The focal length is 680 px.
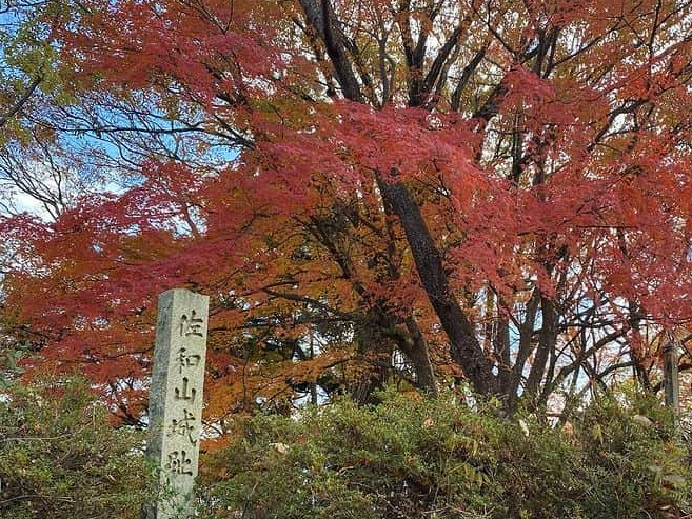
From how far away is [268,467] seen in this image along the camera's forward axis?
13.9ft

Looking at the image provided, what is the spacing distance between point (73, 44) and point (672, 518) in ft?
23.2

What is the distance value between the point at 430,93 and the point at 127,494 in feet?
21.1

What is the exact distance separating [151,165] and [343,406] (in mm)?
4279

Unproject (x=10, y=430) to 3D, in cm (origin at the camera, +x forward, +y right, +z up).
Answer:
(377, -181, -93)

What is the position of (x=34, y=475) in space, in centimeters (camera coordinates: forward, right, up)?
(344, -155, -108)

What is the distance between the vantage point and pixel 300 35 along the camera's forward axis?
9.34 meters

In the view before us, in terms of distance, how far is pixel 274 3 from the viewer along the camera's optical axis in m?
8.76

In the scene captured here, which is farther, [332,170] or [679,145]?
[679,145]

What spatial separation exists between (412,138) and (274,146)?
1335mm

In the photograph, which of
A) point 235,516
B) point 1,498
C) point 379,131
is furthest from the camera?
point 379,131

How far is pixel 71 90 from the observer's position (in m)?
8.01

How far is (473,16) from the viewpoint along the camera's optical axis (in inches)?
343

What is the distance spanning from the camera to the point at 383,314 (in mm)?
8790

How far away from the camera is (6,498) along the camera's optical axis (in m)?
3.47

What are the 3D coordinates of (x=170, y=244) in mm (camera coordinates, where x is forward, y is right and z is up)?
(7696, -1912, 142)

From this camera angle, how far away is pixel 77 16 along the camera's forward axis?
303 inches

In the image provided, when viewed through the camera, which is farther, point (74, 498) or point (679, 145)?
point (679, 145)

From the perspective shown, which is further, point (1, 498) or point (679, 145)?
point (679, 145)

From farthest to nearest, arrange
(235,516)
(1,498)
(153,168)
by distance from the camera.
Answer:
(153,168)
(235,516)
(1,498)

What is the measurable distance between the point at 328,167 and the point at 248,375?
4.20m

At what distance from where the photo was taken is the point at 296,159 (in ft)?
21.8

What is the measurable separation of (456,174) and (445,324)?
2.02 meters
